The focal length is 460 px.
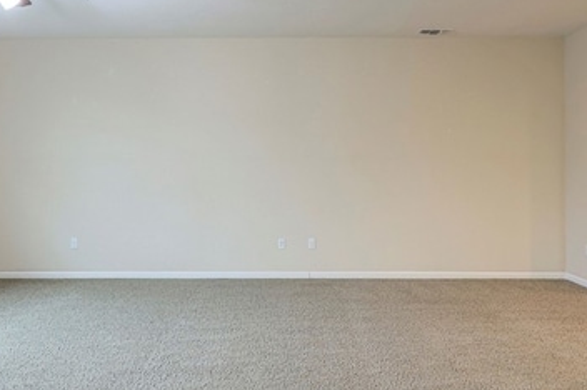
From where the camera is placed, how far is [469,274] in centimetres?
507

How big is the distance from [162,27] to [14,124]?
6.70ft

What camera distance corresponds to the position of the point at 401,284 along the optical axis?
491 cm

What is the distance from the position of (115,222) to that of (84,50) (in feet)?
6.35

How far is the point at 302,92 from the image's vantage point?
509 cm

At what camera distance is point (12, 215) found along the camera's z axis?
5345mm

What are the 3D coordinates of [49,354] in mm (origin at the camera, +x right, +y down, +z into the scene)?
(-1592, 1032, 3231)

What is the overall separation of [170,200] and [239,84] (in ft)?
4.93

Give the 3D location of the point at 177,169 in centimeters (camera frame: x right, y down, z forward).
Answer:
(-127, -30, 522)

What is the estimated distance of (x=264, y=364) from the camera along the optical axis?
2.99 metres

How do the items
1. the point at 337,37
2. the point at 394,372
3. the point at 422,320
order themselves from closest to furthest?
the point at 394,372 < the point at 422,320 < the point at 337,37

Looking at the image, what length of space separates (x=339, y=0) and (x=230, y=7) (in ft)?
3.20

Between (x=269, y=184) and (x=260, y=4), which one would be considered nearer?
(x=260, y=4)

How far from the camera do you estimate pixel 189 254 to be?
5.27 m

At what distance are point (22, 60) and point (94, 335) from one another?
3384 mm

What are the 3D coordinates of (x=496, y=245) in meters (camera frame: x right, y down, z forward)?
(2.26, 0.55, 5.05)

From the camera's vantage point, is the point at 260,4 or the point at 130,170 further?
the point at 130,170

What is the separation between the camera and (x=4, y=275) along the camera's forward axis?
5.39m

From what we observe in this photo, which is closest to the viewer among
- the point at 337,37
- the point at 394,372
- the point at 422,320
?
the point at 394,372

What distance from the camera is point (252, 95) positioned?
5129mm

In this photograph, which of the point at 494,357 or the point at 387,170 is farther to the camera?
the point at 387,170

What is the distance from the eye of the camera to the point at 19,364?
121 inches

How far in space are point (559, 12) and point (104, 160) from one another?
16.0ft
